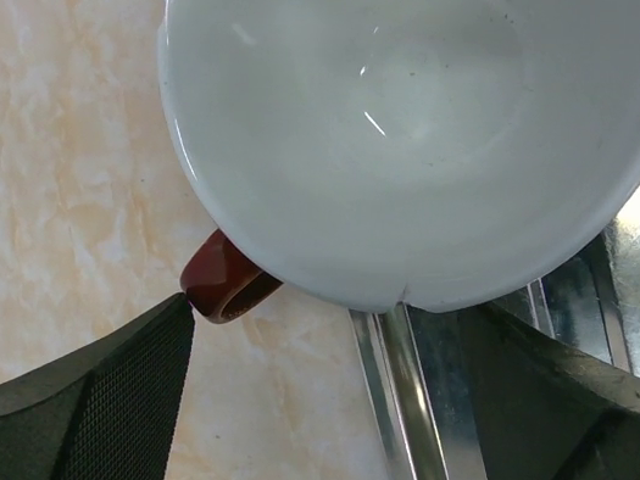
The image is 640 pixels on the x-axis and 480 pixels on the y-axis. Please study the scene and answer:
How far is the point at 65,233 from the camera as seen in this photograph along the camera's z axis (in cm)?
25.4

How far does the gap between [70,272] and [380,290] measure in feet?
0.653

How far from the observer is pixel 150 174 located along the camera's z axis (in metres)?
0.231

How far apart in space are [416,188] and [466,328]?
40mm

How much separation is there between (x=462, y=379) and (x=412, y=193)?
0.296 ft

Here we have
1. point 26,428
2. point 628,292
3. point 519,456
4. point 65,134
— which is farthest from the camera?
point 65,134

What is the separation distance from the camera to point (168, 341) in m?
0.125

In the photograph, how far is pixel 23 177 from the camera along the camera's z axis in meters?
0.258

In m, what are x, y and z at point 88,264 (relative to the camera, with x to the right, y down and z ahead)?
(-0.110, 0.012, 0.251)

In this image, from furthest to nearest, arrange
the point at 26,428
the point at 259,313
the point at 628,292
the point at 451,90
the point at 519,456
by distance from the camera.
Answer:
1. the point at 259,313
2. the point at 628,292
3. the point at 451,90
4. the point at 519,456
5. the point at 26,428

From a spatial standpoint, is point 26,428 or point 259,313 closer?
point 26,428

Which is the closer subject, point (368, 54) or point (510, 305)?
point (368, 54)

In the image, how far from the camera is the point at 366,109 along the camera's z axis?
0.499ft

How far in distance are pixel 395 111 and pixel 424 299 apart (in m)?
0.066

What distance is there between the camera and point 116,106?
0.231m

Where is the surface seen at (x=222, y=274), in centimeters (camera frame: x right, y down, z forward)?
(-2.6, 0.9, 14.0)

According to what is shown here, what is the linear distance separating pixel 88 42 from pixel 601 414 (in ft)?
0.790

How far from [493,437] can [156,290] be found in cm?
16.7

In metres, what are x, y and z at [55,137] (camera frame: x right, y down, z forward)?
(-0.124, -0.048, 0.247)

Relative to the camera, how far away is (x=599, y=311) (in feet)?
0.566

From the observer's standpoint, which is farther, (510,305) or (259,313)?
(259,313)

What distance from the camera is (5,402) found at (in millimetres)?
74

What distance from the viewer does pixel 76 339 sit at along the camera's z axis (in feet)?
0.858
